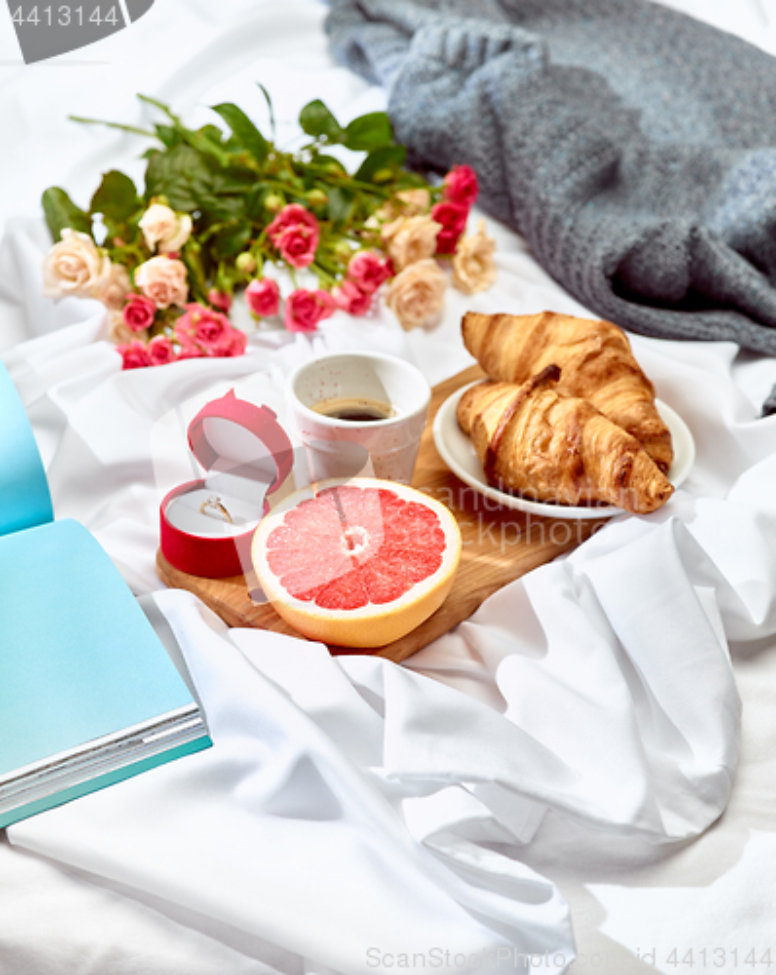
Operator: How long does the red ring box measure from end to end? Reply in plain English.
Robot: Roughly 0.096 metres.
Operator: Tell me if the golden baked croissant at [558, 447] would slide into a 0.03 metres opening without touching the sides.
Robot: No.
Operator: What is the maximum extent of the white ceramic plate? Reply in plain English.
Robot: Around 0.146 metres, longest side.
